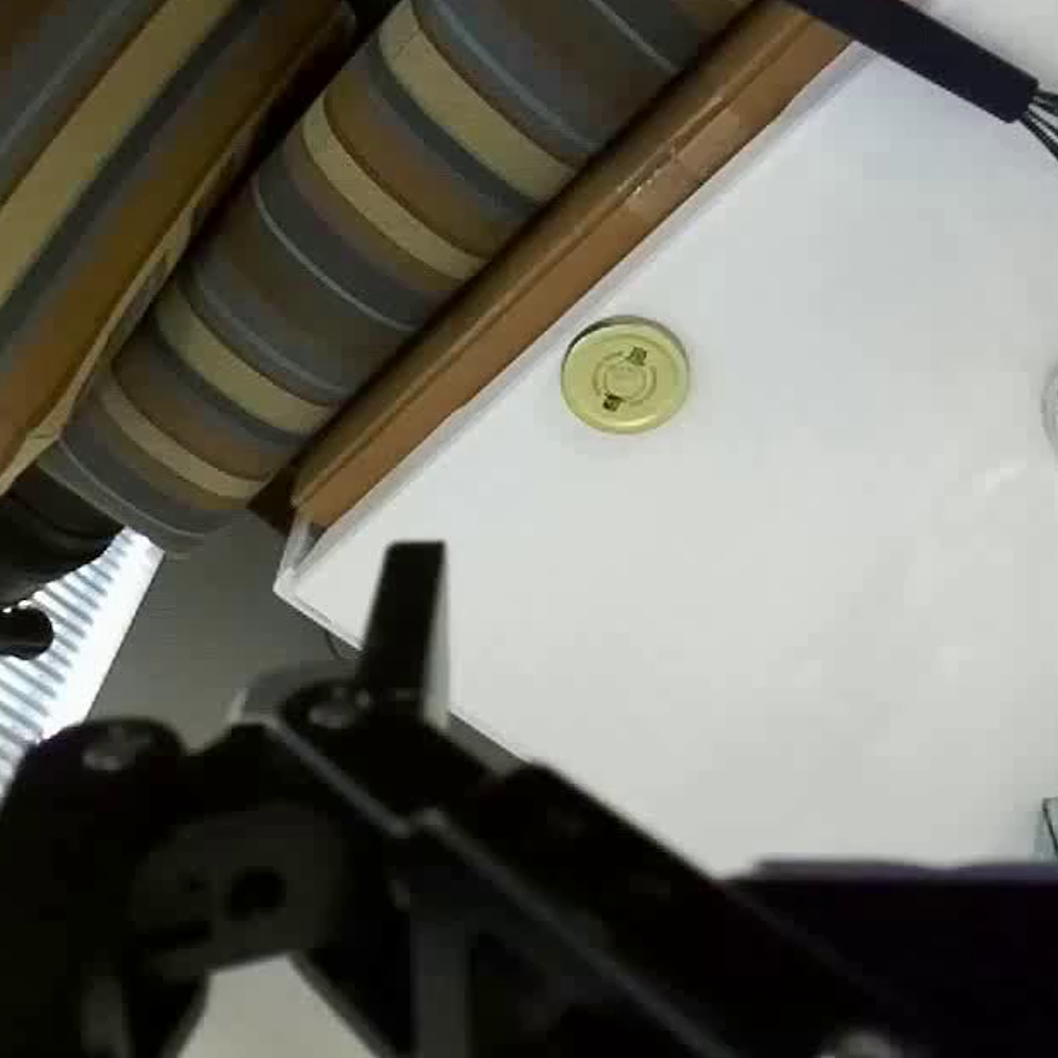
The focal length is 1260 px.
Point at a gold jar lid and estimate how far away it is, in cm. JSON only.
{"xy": [625, 369], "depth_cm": 65.3}
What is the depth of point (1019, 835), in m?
0.85
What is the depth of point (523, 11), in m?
0.62
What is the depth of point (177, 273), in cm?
73.2
